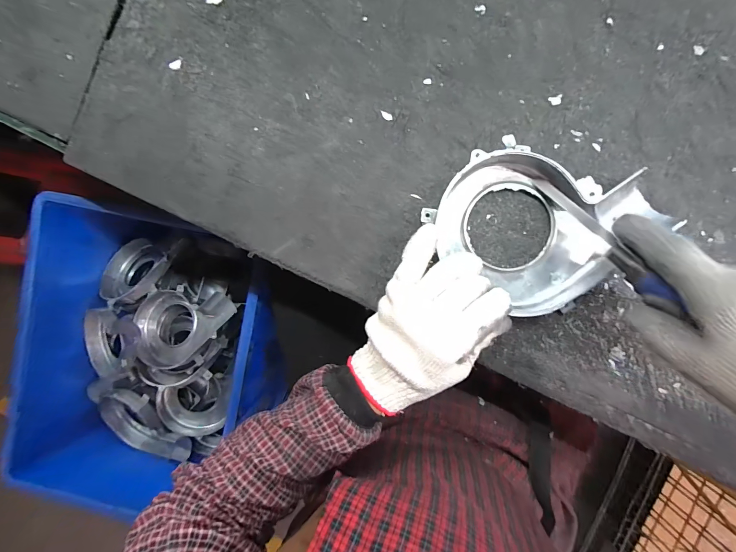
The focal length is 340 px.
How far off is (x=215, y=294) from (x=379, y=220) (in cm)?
42.5

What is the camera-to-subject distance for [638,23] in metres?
0.32

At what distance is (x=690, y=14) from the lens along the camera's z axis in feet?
1.03

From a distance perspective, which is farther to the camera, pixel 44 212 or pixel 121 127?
pixel 44 212

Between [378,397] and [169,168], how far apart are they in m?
0.32

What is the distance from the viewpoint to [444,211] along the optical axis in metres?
0.33

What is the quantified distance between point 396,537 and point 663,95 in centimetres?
44.2

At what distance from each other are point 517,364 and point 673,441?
0.547 feet

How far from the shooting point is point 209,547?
27.0 centimetres

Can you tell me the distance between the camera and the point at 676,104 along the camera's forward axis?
0.32m

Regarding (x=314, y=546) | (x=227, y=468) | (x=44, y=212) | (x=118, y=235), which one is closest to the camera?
(x=314, y=546)

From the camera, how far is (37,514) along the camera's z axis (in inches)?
47.26

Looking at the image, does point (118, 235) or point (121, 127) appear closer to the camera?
point (121, 127)

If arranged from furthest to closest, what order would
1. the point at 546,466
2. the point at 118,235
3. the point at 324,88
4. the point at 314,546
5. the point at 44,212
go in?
the point at 118,235 → the point at 44,212 → the point at 546,466 → the point at 324,88 → the point at 314,546

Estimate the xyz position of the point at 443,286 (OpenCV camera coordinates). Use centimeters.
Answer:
(6.6, 0.9, 29.3)

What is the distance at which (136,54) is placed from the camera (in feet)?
1.17

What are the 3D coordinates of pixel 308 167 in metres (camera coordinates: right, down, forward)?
(-0.061, -0.111, 0.345)

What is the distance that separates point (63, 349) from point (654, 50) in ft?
3.25

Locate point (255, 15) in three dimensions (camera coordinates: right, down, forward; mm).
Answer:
(-117, -269, 347)

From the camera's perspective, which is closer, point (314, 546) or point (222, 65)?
point (314, 546)

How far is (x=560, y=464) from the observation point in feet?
1.51

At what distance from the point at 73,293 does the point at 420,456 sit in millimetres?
701

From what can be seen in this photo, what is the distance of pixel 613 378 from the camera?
331 mm
